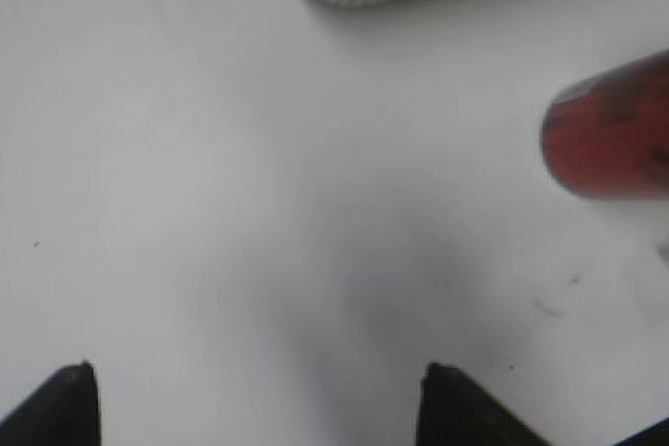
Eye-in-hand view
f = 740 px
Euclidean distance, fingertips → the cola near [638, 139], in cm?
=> 19.9 centimetres
